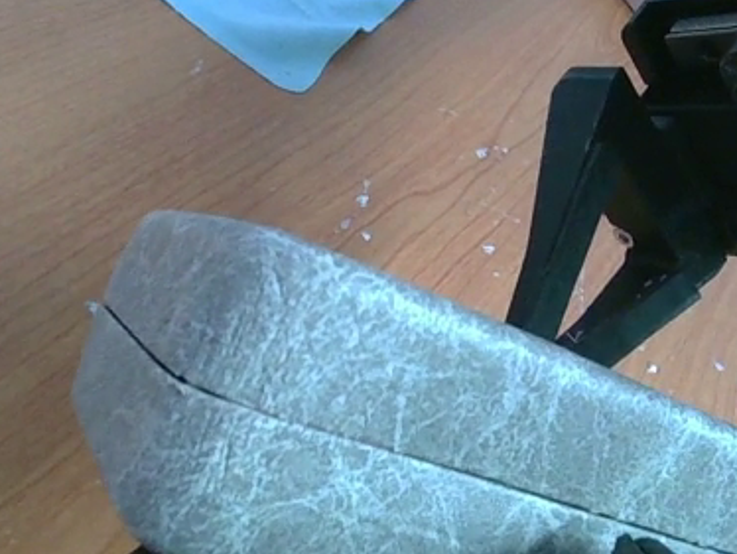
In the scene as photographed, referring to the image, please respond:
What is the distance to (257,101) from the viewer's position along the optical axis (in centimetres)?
30.3

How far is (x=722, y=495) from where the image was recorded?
10.5 centimetres

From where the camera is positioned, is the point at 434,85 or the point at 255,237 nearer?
the point at 255,237

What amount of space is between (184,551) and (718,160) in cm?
16.2

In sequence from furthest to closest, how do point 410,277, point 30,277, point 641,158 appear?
point 410,277 > point 30,277 > point 641,158

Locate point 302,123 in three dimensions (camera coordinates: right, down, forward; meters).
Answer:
(-0.026, -0.061, 0.309)

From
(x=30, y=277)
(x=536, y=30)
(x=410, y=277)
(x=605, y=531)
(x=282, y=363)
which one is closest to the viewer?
(x=282, y=363)

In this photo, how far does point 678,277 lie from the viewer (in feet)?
0.64

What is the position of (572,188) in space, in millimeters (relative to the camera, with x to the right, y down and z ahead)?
(45, -19, 168)

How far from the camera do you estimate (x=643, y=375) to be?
328 mm

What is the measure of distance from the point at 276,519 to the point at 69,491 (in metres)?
0.14

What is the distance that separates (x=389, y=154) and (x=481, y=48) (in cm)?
11.9

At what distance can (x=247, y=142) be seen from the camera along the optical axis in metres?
0.29

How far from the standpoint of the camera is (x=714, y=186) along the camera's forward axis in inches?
7.59

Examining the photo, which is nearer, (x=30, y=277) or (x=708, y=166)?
(x=708, y=166)

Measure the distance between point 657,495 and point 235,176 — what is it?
0.681 feet

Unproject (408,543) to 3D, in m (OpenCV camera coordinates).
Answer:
(0.005, 0.030, 0.086)

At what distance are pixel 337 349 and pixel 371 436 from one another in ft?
0.04

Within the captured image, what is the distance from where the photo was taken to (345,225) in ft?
0.95

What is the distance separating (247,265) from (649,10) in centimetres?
14.5

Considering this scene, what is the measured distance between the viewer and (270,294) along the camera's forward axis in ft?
0.24

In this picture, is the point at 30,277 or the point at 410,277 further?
the point at 410,277

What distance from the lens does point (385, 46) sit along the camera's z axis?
1.194 ft
